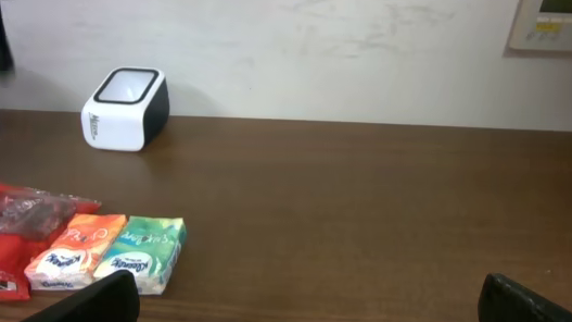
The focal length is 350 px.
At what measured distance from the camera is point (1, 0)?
1.883ft

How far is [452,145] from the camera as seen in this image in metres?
0.557

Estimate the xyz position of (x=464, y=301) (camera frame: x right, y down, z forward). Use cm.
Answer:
(15.3, 12.1, 29.2)

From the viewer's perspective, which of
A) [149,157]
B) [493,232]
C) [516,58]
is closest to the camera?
[493,232]

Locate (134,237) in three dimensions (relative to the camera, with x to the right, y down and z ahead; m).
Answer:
(-0.133, 0.067, 0.318)

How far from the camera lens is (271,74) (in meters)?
0.603

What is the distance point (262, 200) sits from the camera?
1.375ft

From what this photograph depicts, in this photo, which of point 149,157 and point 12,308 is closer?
point 12,308

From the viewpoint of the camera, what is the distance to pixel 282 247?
1.149 ft

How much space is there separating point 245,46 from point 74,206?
0.352 m

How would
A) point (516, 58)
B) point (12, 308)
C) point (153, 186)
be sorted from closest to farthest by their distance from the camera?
point (12, 308), point (153, 186), point (516, 58)

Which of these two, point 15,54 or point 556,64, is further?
point 15,54

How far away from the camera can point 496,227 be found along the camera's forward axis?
1.237 feet

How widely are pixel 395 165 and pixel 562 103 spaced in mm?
368

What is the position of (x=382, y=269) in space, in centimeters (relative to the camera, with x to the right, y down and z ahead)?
(9.1, 10.1, 32.4)

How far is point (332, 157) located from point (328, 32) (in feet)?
0.680

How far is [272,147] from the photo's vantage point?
539 millimetres

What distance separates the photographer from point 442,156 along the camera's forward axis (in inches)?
20.56

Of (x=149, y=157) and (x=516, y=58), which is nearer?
(x=149, y=157)

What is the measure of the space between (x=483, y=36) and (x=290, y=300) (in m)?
0.514

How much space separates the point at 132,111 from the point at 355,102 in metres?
0.357

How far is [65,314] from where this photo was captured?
0.071m

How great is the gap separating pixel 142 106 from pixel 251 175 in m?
0.185
